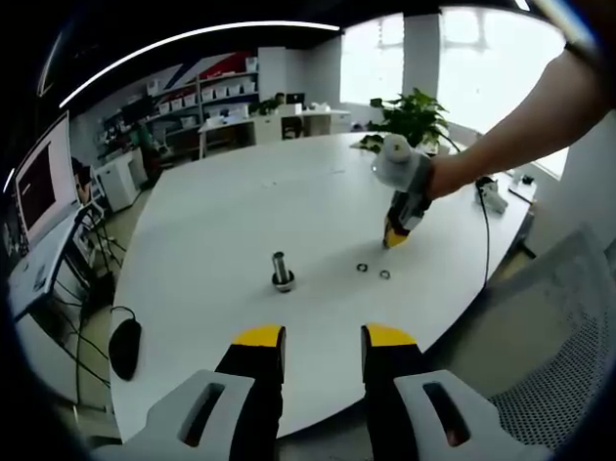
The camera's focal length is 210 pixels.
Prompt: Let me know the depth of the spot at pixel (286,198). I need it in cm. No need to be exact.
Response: Approximately 55 centimeters.

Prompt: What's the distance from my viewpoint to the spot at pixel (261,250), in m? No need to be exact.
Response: Approximately 0.39 meters.

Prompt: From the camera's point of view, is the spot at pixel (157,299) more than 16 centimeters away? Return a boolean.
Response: True

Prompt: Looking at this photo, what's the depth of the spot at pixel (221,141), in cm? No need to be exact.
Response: Approximately 392 centimeters.

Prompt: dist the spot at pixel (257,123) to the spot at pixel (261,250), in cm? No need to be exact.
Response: Approximately 268 centimeters.

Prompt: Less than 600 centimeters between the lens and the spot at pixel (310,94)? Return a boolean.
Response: True

